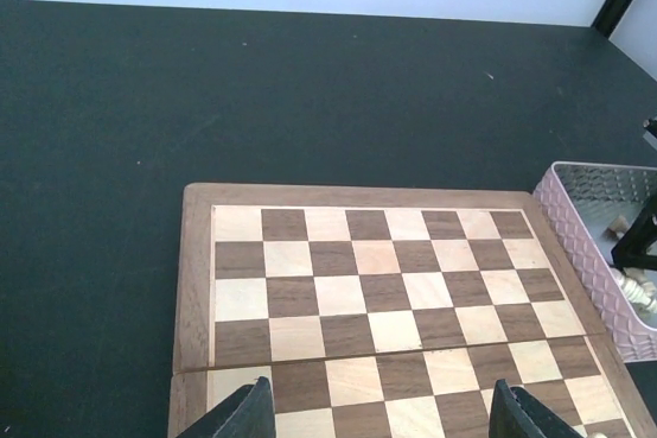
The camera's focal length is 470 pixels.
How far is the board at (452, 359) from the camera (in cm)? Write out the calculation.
Actual size ≈ 27.9 cm
Edge pixels: (176, 359), (612, 359)
Apparent size = 612 − 176 = 436 px
Depth = focal length × actual size / apparent size = 470 × 27.9 / 436 = 30.1 cm
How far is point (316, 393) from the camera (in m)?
0.26
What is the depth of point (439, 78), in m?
0.55
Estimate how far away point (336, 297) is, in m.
0.30
